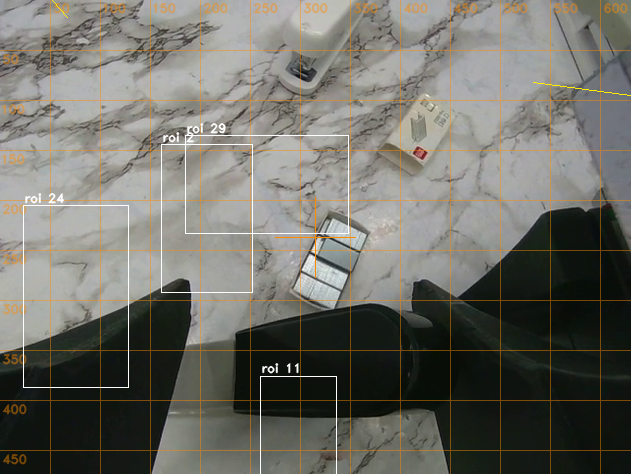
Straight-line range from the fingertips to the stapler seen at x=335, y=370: five centimetres.
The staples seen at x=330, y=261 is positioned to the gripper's right.
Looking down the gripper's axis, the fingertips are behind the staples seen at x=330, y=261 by six centimetres.
